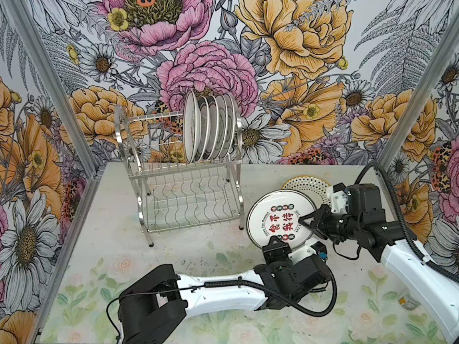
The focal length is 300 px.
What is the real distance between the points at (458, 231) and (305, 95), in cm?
62.2
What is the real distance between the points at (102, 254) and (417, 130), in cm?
115.3
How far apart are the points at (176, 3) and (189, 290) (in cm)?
75.8
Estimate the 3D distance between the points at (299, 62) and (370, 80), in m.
0.249
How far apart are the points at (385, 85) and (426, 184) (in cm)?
35.9
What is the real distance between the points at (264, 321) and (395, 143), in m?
0.835
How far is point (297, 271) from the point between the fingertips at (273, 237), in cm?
20.9
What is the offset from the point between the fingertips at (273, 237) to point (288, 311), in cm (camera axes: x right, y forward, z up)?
5.1, 5.1, -21.9
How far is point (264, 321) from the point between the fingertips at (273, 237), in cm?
24.2
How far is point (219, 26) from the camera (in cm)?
87.1
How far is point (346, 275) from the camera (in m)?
0.939
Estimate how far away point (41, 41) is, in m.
0.888
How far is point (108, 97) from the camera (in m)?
1.029
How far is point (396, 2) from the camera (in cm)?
82.4
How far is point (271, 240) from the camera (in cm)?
80.7
